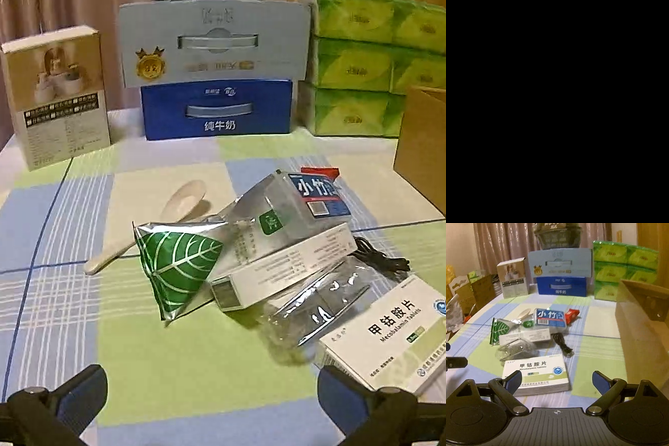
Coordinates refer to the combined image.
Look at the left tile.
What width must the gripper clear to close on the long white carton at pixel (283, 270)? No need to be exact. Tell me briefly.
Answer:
Roughly 28 mm.
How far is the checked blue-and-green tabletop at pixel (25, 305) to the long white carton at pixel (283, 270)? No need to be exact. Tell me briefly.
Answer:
Approximately 218 mm.
